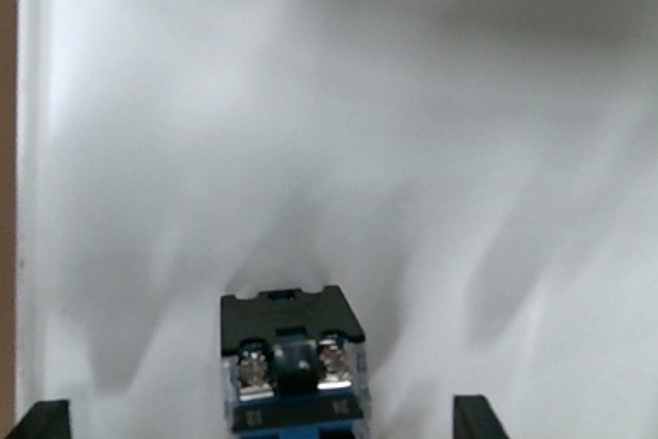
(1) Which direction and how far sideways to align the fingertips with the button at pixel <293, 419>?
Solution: right: 0.8 cm
